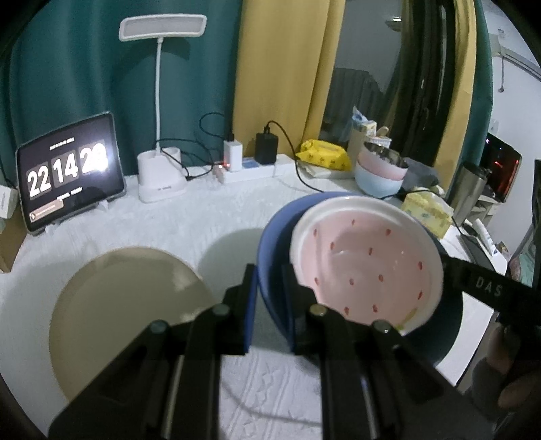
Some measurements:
Report the depth value at the tan plate at x=128, y=314. [cm] Return JSON.
=> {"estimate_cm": 16.5}
Estimate the distance between the camera and point x=228, y=64. [cm] Return JSON.
=> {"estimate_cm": 36.2}
Say the depth of point x=312, y=380. [cm] Return JSON.
=> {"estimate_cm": 14.6}
